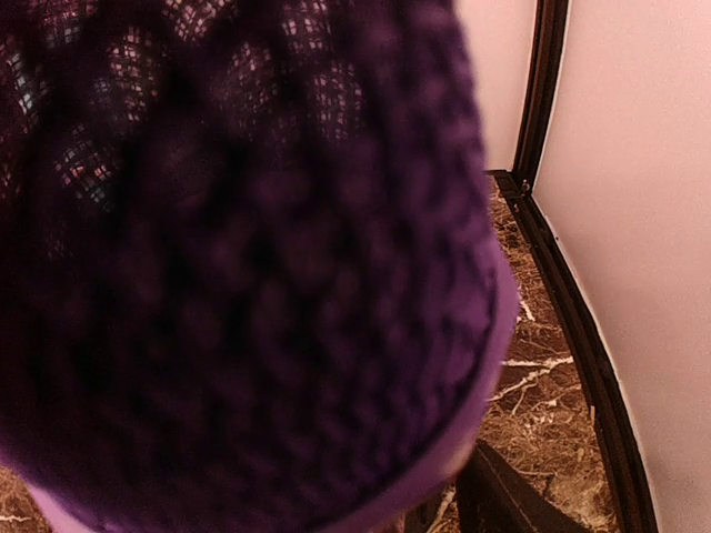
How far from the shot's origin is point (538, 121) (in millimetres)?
458

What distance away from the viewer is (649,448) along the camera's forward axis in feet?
0.879

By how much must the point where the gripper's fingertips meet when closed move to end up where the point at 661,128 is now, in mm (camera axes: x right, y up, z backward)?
(282, 176, -149)

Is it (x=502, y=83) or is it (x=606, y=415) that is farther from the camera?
(x=502, y=83)

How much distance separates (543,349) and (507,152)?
0.323 metres

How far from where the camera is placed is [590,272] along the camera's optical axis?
0.401m

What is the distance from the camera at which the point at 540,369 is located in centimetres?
31.8

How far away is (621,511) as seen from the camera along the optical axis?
21.9 centimetres

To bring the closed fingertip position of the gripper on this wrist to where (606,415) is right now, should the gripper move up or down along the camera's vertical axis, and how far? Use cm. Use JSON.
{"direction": "down", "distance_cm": 9.2}

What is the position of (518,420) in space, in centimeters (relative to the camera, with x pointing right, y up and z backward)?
(15.0, -13.3, -29.0)

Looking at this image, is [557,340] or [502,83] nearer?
[557,340]

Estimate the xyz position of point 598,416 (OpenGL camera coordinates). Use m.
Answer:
(0.238, -0.140, -0.284)

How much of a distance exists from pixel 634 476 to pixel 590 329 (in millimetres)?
174

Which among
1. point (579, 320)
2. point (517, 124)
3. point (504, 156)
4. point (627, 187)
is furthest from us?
point (504, 156)

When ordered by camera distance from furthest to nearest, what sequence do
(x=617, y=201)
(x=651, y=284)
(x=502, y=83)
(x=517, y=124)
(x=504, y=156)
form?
(x=504, y=156) → (x=517, y=124) → (x=502, y=83) → (x=617, y=201) → (x=651, y=284)

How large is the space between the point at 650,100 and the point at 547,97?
7.63 inches

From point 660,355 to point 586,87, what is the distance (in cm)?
30.5

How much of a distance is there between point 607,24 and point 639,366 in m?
0.358

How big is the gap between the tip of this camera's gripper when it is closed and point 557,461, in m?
0.268

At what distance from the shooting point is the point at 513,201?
49.6cm

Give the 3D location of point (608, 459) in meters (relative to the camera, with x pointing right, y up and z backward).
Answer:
(0.235, -0.171, -0.254)

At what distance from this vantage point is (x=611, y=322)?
0.357 meters

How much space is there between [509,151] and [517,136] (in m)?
0.028

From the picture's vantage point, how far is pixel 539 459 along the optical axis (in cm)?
26.4

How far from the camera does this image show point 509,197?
0.500 meters

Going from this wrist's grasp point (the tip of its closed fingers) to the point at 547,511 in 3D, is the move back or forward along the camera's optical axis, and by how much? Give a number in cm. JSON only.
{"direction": "back", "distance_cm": 3.8}

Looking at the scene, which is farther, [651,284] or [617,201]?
[617,201]
